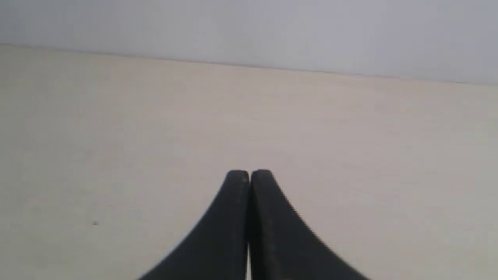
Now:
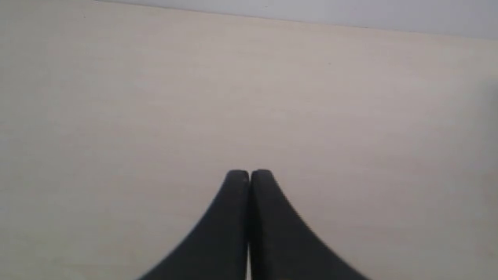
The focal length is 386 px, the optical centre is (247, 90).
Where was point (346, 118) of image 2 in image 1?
[446, 204]
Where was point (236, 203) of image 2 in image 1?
on the gripper
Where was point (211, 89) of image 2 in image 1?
[303, 165]
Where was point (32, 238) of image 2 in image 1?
out of view
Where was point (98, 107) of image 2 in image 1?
[201, 185]
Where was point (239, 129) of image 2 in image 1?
[334, 215]
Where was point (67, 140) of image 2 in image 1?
[177, 223]
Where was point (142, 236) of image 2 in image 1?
out of view
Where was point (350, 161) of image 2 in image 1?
[454, 261]
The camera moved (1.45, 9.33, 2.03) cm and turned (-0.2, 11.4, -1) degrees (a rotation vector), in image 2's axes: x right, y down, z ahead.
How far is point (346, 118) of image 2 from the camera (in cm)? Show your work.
In image 1: (446, 204)
Lens distortion: small
Corrected for the turn = (446, 204) rotated by (0.2, -11.4, 1) degrees = (355, 197)
Shift in y = 197 - 118 = 79 px
Pixels from centre = 197 - 90 = 107 px
Depth = (focal length * move down - pixels from centre * move ahead) / shift = (386 * 9.33 - 107 * 2.03) / 79 = (3601.38 - 217.21) / 79 = 3384.17 / 79 = 42.8 cm
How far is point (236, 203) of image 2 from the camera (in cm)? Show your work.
In image 1: it moves with the camera, so can't triangulate
Depth ≈ 9.3 cm
